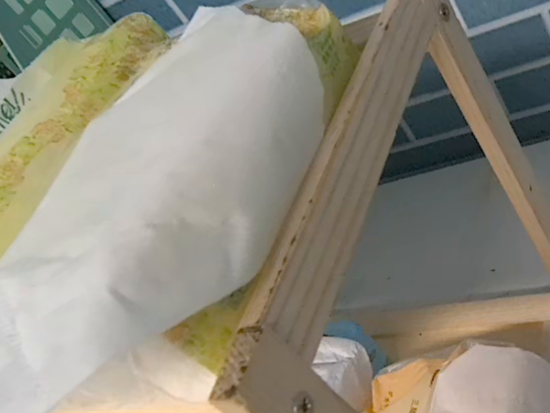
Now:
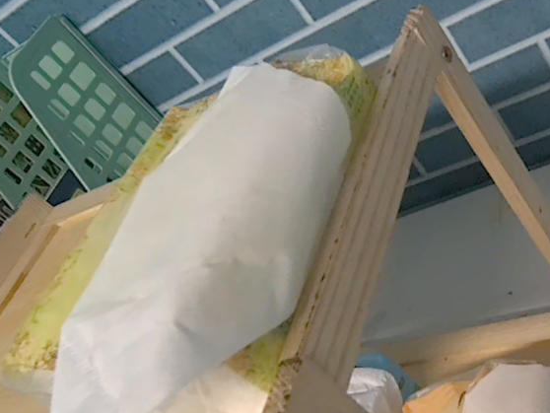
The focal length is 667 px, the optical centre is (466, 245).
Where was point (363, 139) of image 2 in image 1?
[344, 96]
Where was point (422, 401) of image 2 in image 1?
[393, 376]
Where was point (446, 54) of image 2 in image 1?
[444, 13]
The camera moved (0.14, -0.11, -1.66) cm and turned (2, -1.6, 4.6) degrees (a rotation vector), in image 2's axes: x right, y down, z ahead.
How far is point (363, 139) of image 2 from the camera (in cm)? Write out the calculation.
In image 1: (344, 96)
Lens distortion: small, but non-square pixels can throw off triangulation
Estimated depth ≈ 23.5 cm
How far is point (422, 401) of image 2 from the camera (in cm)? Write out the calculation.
In image 1: (393, 376)
Lens distortion: small, but non-square pixels can throw off triangulation
Estimated depth ≈ 37.6 cm
